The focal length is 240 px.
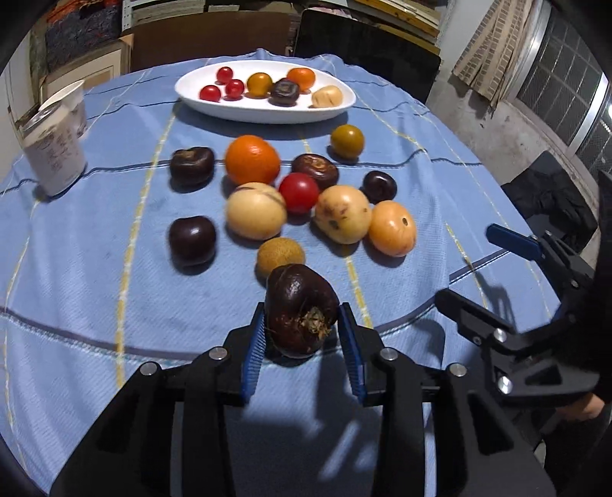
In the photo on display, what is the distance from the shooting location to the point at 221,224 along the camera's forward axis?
0.529 feet

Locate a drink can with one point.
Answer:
(56,153)

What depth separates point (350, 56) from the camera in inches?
36.91

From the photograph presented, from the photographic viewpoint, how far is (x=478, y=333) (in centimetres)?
9.1

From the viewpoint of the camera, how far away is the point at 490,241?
16.2 cm

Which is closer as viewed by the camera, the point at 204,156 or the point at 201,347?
the point at 201,347

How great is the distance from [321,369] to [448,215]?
21.5cm

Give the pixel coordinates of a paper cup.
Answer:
(67, 98)

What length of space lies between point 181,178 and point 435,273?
0.217 metres

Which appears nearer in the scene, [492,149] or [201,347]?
[201,347]

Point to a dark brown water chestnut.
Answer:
(301, 312)

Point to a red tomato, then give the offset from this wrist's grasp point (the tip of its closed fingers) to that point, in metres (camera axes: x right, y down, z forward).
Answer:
(298, 192), offset (-0.002, -0.076, 0.028)

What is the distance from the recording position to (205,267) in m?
0.142

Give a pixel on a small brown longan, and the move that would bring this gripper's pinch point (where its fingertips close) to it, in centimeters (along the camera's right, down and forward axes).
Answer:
[280,257], offset (-1.2, -3.2, 0.1)

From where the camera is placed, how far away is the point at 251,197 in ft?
0.457

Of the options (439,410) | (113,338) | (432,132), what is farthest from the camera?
(432,132)

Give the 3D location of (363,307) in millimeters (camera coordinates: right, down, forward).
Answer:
(40, 37, 150)

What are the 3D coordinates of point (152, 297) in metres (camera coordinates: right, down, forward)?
(-0.093, 0.028, 0.123)

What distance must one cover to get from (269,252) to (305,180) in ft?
0.202

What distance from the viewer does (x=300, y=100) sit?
0.962 feet

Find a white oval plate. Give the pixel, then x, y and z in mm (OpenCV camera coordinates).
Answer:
[264,109], at (-37, -140, 198)

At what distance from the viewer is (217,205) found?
6.67 inches

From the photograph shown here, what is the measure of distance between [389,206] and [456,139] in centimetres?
37.0
